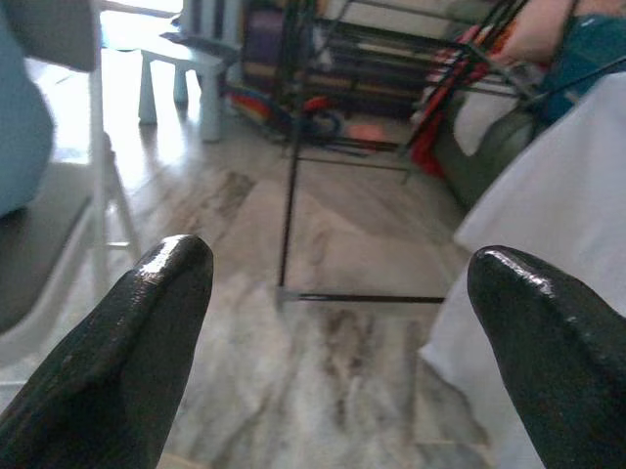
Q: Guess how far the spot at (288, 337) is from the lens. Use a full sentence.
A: The depth of the spot at (288, 337) is 92.6 cm.
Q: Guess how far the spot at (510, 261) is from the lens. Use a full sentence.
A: The depth of the spot at (510, 261) is 8.8 cm.
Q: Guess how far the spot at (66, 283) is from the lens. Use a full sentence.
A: The depth of the spot at (66, 283) is 48.7 cm.
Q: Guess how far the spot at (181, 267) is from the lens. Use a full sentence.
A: The depth of the spot at (181, 267) is 8.2 cm.
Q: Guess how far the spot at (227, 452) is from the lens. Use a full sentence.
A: The depth of the spot at (227, 452) is 72.9 cm.
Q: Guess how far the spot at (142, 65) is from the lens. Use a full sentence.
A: The depth of the spot at (142, 65) is 134.3 cm.
